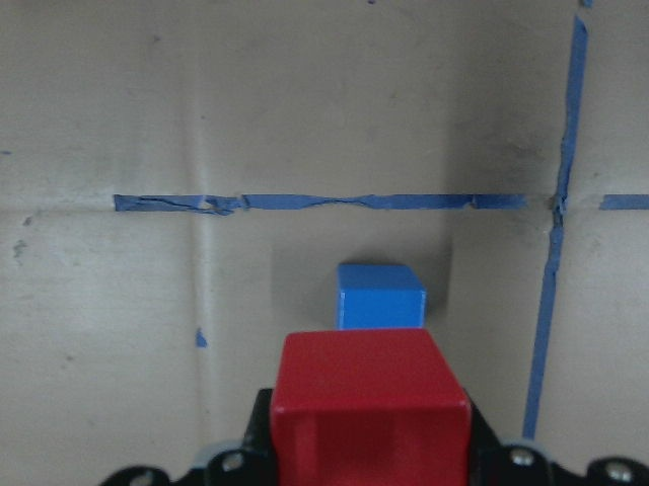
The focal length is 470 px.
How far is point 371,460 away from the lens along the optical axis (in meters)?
0.117

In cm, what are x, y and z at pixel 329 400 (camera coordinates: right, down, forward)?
(0.1, 3.9, 11.7)

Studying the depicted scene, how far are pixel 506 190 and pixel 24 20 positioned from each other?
31.2 cm

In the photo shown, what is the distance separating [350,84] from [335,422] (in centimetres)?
22.5

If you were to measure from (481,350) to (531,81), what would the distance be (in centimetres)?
18.3

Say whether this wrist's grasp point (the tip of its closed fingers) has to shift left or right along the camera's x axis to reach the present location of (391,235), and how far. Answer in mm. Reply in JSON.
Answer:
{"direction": "right", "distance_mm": 32}

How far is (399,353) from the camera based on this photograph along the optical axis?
0.139 meters

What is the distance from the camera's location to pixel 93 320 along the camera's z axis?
32.2 cm

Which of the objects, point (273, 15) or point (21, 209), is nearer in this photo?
point (273, 15)

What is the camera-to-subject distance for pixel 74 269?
31.3cm

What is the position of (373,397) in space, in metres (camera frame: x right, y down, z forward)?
(0.012, 0.038, 0.117)

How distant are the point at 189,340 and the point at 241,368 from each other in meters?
0.042

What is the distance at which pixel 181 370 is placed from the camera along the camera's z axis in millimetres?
333

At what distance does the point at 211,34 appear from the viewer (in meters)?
0.280

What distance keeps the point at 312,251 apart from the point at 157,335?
12.3 centimetres

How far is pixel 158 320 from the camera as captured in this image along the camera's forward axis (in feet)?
1.062

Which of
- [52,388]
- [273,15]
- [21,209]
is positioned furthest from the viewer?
[52,388]

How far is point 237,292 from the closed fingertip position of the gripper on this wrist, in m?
0.177

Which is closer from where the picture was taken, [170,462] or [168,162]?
[168,162]

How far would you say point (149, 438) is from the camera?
1.135 feet

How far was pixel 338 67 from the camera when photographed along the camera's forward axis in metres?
0.287

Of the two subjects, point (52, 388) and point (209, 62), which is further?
point (52, 388)

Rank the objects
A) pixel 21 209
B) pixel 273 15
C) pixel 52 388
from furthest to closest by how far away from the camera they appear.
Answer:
pixel 52 388
pixel 21 209
pixel 273 15

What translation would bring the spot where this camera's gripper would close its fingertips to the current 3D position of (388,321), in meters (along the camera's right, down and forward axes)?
(0.024, -0.012, 0.112)

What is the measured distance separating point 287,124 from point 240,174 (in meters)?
0.044

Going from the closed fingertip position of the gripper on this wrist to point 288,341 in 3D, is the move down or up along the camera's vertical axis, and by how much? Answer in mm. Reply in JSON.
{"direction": "up", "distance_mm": 27}

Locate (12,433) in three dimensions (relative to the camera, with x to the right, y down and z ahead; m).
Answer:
(-0.230, 0.140, 0.342)
